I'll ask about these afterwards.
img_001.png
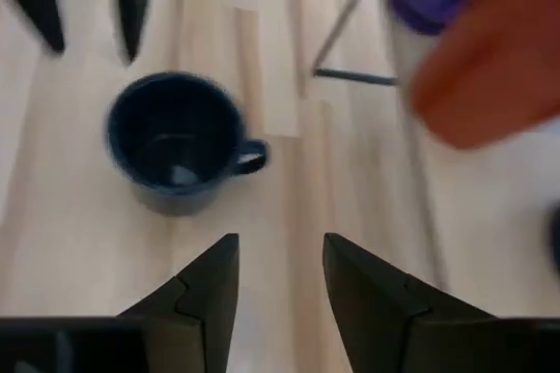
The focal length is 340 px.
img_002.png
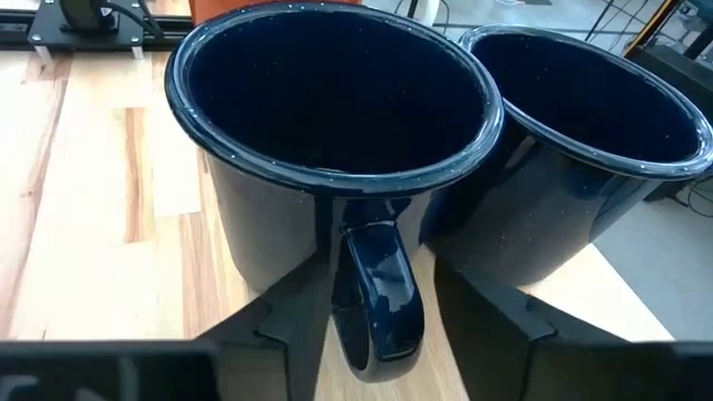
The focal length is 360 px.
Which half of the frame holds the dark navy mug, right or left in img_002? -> Right.
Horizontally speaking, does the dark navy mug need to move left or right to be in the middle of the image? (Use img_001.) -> Right.
